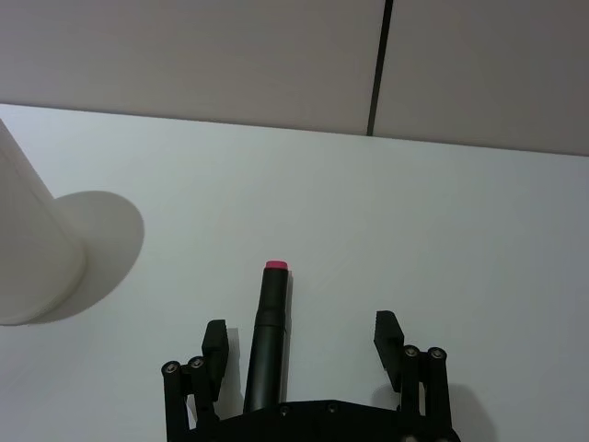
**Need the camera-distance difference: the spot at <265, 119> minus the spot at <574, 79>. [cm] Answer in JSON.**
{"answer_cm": 6.8}

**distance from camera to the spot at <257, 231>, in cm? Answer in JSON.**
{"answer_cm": 22.6}

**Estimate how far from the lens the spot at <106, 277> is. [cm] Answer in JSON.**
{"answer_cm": 21.4}

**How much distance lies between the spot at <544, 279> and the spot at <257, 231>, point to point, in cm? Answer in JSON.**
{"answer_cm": 16.5}

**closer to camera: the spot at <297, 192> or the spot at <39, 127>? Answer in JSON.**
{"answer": "spot at <297, 192>"}

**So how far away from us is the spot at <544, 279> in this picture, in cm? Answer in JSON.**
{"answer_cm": 19.7}

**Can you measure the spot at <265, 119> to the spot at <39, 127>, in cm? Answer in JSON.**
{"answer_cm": 19.1}

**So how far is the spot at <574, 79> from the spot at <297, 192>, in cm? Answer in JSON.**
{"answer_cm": 17.3}

